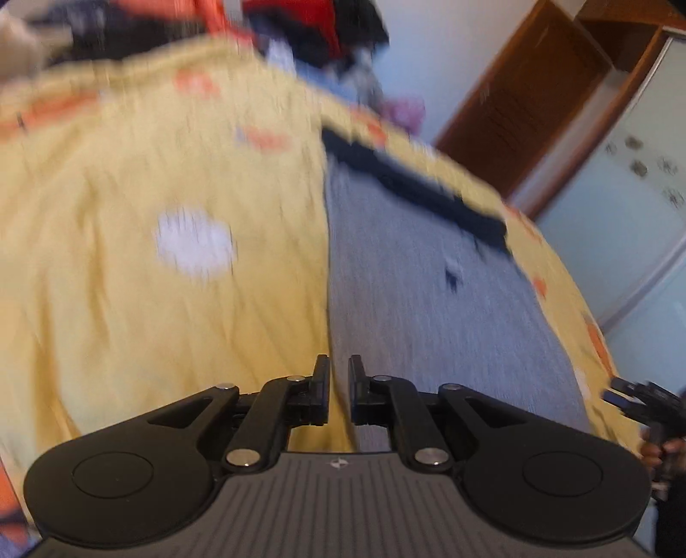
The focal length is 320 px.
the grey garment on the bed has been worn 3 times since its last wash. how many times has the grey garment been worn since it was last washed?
it's been worn 3 times since its last wash.
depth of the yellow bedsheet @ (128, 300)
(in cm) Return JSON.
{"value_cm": 17.2}
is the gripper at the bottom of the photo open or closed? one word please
open
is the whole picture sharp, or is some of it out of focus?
the gripper is fairly sharp, but the cloth and the background are blurry.
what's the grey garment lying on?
a yellow patterned sheet
